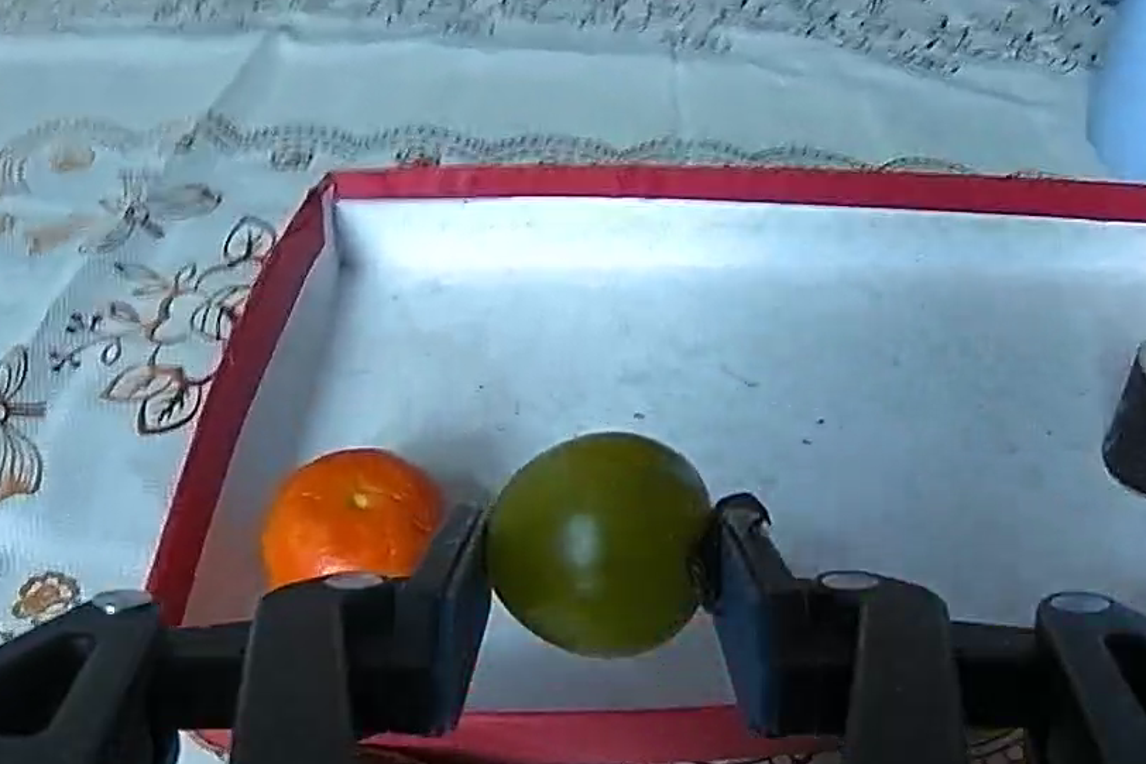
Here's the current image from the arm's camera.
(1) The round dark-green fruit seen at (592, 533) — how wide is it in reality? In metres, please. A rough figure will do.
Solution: 0.03
